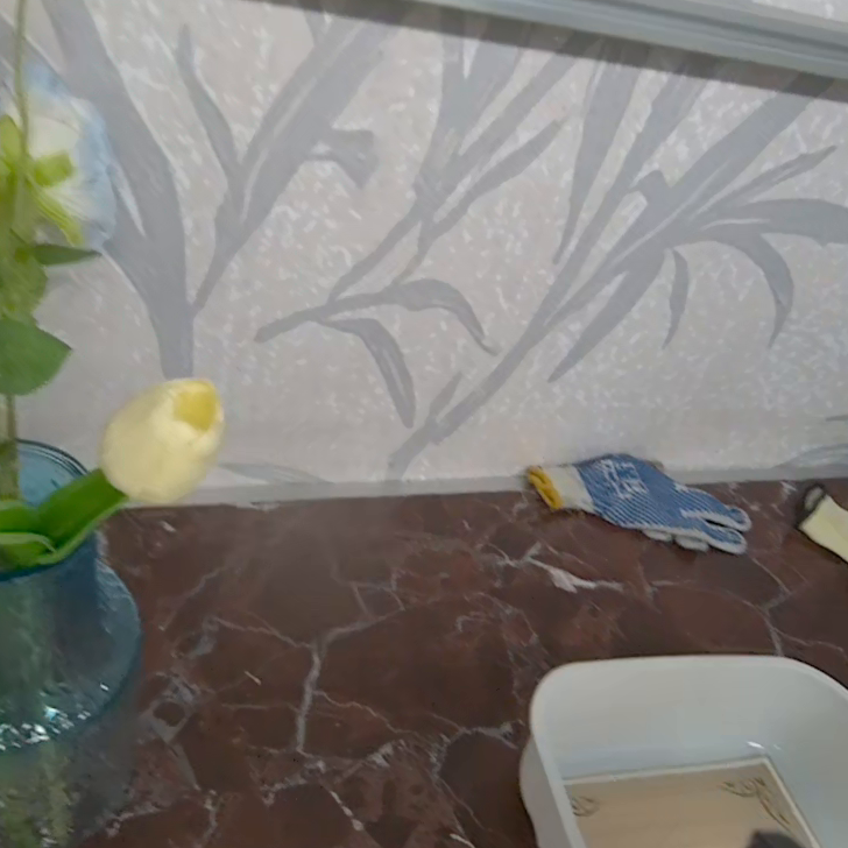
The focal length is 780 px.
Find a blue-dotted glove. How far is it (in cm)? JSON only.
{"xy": [616, 487], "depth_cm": 73.8}
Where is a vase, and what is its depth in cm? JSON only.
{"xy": [2, 652], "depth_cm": 33.8}
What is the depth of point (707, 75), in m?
0.578
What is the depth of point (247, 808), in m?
0.461
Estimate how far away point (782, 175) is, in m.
0.652
